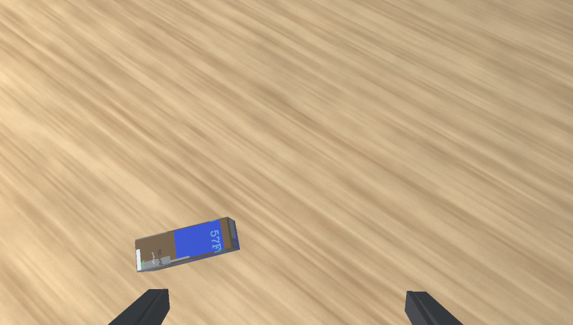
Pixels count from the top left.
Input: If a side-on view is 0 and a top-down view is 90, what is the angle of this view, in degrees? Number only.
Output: 71
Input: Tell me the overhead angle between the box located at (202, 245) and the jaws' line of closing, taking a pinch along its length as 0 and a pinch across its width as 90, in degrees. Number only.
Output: 14
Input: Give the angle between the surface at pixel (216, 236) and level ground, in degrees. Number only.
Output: 0
